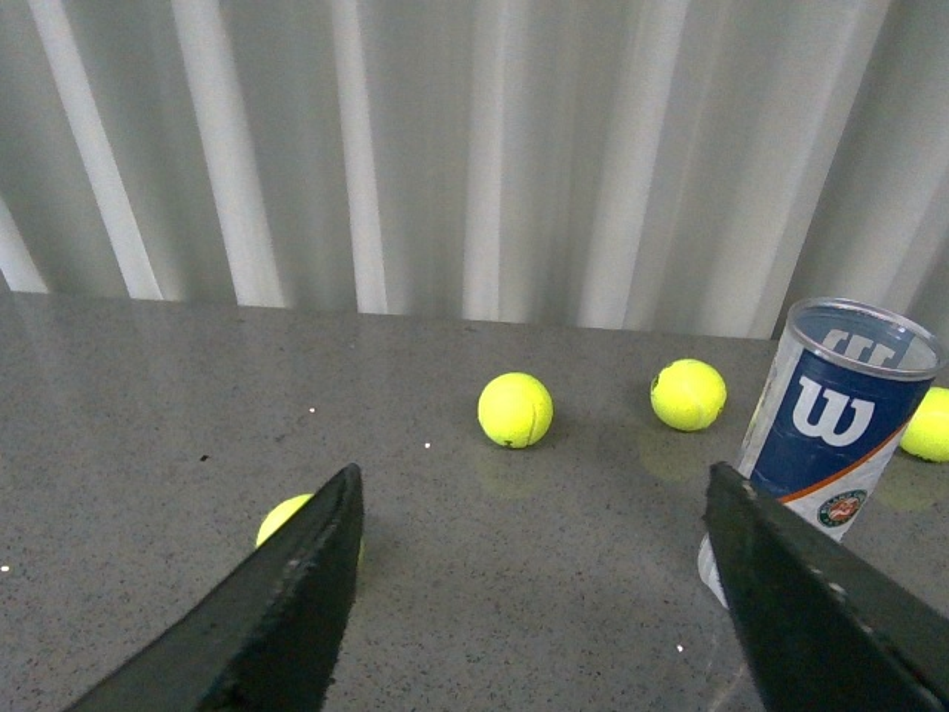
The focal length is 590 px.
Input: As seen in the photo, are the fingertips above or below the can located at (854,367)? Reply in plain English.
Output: In the photo, the fingertips are below the can located at (854,367).
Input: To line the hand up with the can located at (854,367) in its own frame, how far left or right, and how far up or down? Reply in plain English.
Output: To line the gripper up with the can located at (854,367) in its own frame, it should move 173 millimeters to the right and 72 millimeters down.
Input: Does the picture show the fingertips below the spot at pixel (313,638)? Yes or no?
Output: No.
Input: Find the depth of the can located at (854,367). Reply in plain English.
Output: The z-distance from the camera to the can located at (854,367) is 280 millimeters.
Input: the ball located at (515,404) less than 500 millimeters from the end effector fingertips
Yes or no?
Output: Yes.
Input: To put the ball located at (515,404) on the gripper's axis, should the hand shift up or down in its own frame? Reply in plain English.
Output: In the gripper frame, the vertical direction toward the ball located at (515,404) is down.
